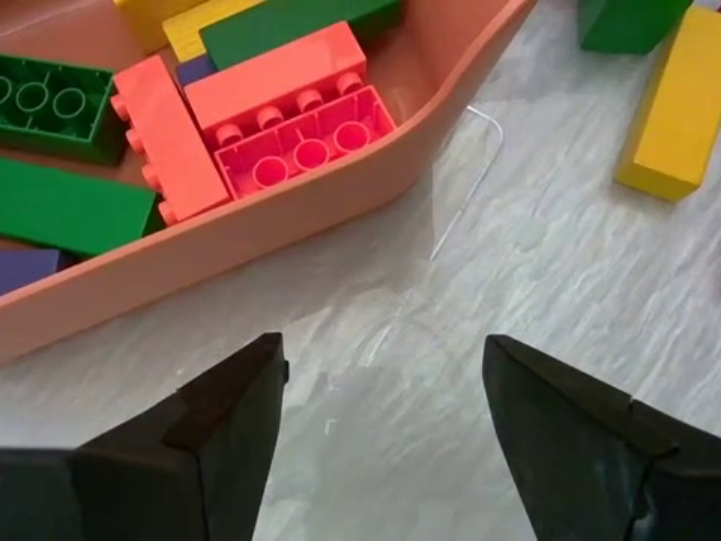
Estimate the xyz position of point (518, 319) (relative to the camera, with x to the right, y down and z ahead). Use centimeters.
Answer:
(5.9, 1.8, 18.5)

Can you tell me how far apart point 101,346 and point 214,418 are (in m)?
0.139

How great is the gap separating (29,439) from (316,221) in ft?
0.447

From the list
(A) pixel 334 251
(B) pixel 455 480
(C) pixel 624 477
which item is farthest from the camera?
(A) pixel 334 251

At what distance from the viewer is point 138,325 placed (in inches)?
7.21

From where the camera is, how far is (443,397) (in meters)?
0.178

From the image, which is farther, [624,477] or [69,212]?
[69,212]

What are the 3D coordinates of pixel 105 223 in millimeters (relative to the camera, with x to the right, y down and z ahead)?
(-94, -17, 172)

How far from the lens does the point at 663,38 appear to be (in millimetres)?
211

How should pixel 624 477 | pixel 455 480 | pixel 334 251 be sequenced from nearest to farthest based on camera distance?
pixel 624 477 → pixel 455 480 → pixel 334 251

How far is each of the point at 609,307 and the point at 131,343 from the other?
0.181 meters

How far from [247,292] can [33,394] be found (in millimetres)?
90

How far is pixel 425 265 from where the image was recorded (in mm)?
190

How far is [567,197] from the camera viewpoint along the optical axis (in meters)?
0.198

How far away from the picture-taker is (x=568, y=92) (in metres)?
0.211

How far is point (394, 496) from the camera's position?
0.169 meters

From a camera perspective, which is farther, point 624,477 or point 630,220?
point 630,220

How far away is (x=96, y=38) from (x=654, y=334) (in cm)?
26.1

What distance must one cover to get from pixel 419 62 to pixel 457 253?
8.0 cm

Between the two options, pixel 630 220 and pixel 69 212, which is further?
pixel 630 220

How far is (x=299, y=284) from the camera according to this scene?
188 millimetres

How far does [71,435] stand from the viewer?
17.2 cm

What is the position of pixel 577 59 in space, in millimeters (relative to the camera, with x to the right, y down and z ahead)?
(92, -90, 215)
